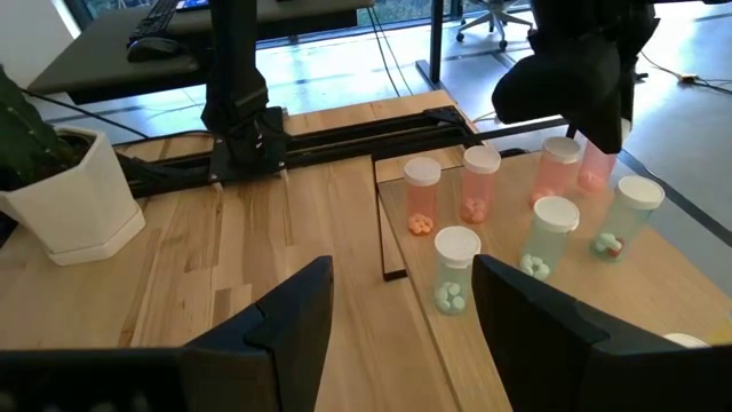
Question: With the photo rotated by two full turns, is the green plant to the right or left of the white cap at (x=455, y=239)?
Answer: Left.

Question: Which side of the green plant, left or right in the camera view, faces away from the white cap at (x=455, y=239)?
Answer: Left.

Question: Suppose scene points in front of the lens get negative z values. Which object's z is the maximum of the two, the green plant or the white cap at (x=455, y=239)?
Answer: The white cap.

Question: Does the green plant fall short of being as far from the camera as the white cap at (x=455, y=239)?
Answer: No.

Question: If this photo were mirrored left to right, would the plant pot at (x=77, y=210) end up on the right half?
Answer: Yes.

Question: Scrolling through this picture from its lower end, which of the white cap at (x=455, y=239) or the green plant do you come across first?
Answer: The white cap.

